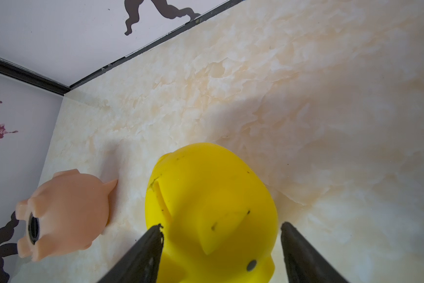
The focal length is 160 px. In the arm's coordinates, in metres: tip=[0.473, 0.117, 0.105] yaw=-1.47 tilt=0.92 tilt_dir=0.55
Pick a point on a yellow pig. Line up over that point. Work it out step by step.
Yellow pig: pixel (207, 182)
Spot straight below the gripper: (221, 234)
Offset right in the image ≈ -0.002 m
Offset up in the image ≈ 0.026 m
Image right, in the arm's axes = (cos(yaw), sin(yaw)) = (cos(-1.47), sin(-1.47)) = (0.101, -0.995)
Image up, in the arm's axes = (-sin(yaw), cos(yaw)) = (0.995, 0.101)
Move = offset right × image right + offset up × image up = -0.002 × (0.101, -0.995) + 0.026 × (0.995, 0.101) = (0.026, 0.005) m
New position = tip + move = (0.473, 0.117) + (0.026, 0.005) = (0.499, 0.122) m
Length of the move = √(0.026² + 0.005²) = 0.026 m
Lined up to begin with (within 0.02 m)? 0.026 ≥ 0.02, so no
